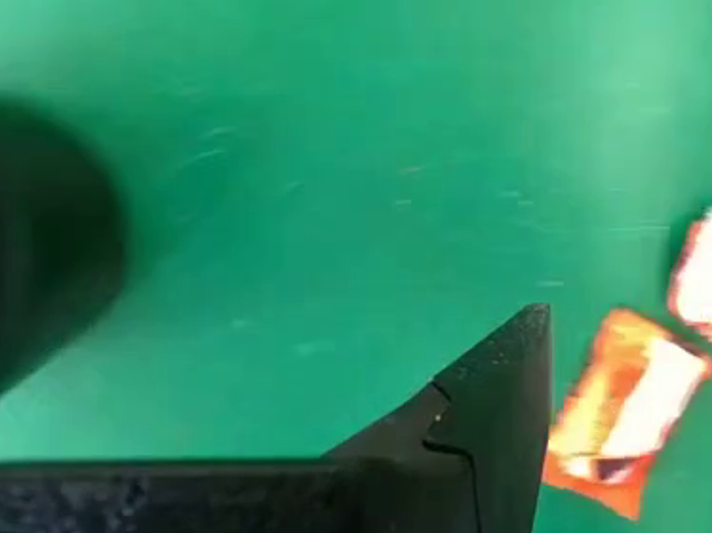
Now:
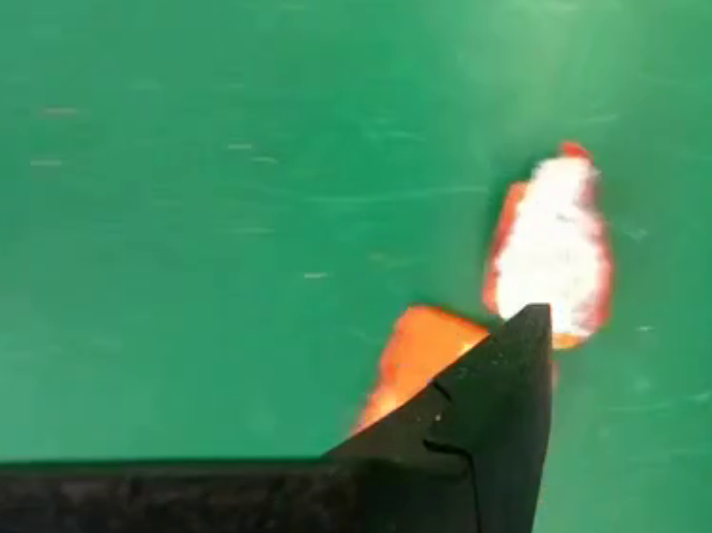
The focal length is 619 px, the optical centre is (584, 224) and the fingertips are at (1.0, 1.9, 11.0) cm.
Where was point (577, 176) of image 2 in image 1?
out of view
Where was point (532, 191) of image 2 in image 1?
[706, 227]
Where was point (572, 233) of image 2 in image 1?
out of view
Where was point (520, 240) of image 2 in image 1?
[696, 262]
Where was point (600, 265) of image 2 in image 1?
out of view
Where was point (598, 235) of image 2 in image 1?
out of view
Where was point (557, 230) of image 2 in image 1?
out of view
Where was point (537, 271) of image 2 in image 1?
out of view
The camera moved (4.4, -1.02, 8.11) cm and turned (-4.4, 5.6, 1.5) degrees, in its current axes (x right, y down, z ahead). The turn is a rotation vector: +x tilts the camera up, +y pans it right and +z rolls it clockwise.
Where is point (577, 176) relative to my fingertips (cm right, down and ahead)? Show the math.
In image 1: out of view, so can't triangulate
Depth by eye ≈ 18.4 cm
Right of the camera = (x − centre x) × depth ÷ focal length = (577 − 584) × 18.4 ÷ 619 = -0.2 cm
Down from the camera = (y − centre y) × depth ÷ focal length = (176 − 224) × 18.4 ÷ 619 = -1.4 cm
Offset = (right, down, depth) − fingertips = (-0.2, -1.4, 18.4) − (1.0, 1.9, 11.0) = (-1.2, -3.3, 7.4) cm
If I closed now, would that point be between the fingertips? no
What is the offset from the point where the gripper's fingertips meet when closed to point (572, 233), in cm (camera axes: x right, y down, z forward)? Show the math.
In image 1: out of view, so can't triangulate
Depth by eye ≈ 18.6 cm
Right of the camera = (x − centre x) × depth ÷ focal length = (572 − 584) × 18.6 ÷ 619 = -0.4 cm
Down from the camera = (y − centre y) × depth ÷ focal length = (233 − 224) × 18.6 ÷ 619 = 0.3 cm
Offset = (right, down, depth) − fingertips = (-0.4, 0.3, 18.6) − (1.0, 1.9, 11.0) = (-1.4, -1.6, 7.6) cm
If I closed now, would that point be between the fingertips? no
